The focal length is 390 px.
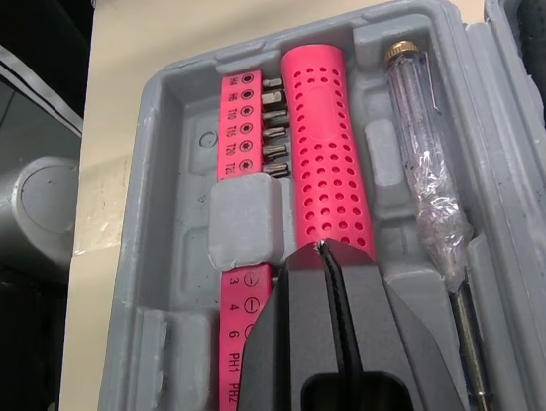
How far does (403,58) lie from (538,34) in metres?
0.040

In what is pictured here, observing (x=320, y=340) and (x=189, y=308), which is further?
(x=189, y=308)

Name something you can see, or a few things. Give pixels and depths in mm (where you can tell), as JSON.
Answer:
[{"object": "pink perforated handle", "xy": [326, 158], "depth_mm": 122}, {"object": "clear-handled screwdriver", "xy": [425, 188]}]

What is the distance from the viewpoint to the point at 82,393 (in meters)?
0.140

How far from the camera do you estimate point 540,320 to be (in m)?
0.087

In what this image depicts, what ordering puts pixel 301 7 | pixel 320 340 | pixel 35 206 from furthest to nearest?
pixel 35 206, pixel 301 7, pixel 320 340

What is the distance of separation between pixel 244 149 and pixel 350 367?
0.303 ft

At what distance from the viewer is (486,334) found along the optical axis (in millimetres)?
93

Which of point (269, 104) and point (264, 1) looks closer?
point (269, 104)

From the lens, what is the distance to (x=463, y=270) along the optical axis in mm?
101

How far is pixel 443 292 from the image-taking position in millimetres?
99

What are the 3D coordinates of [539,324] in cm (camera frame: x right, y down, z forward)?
(6.1, 2.7, 8.7)

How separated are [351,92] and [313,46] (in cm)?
2.2

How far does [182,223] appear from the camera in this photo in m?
0.146

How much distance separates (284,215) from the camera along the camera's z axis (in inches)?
4.86

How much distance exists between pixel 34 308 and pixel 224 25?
0.690ft

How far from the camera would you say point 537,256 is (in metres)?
0.093

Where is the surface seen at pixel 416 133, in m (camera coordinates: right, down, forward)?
(0.045, -0.022, 0.122)
